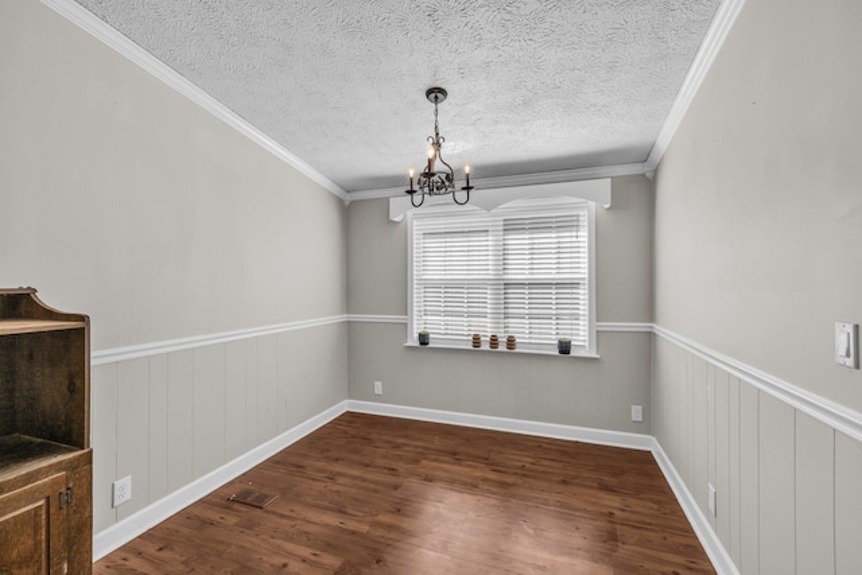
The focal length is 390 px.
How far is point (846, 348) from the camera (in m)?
0.973
